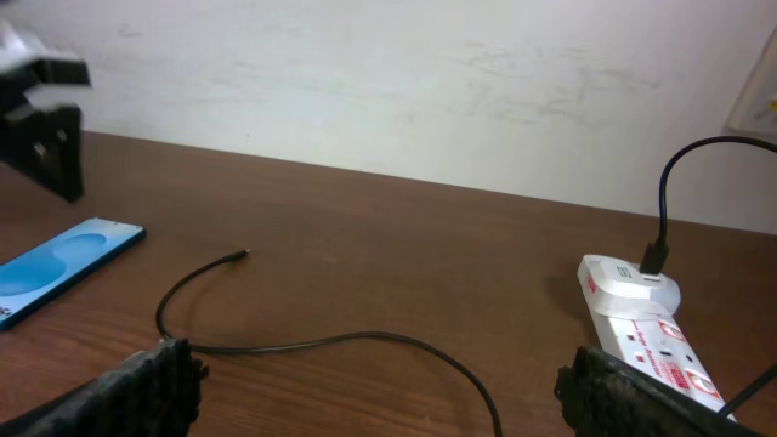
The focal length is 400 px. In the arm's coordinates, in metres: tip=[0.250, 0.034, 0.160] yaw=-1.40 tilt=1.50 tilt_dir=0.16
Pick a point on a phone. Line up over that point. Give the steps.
Phone: pixel (44, 272)
Going straight down, the gripper lands: below the picture
Offset right in the picture: about -0.303 m
Offset up in the picture: about 0.223 m
Picture right, in the arm's axes = (cos(yaw), sin(yaw)) = (cos(-1.40), sin(-1.40)) = (0.170, -0.985)
Picture up, in the arm's axes = (-sin(yaw), cos(yaw)) = (0.985, 0.170)
Move = offset right * picture right + offset up * picture up = -0.303 * (0.170, -0.985) + 0.223 * (0.985, 0.170) = (0.168, 0.336) m
Target = tip + move = (0.250, 0.034) + (0.168, 0.336) = (0.418, 0.370) m
Length of the move = sqrt(0.168^2 + 0.336^2) = 0.376 m
Already lined up (within 0.02 m)? 0.376 >= 0.02, so no
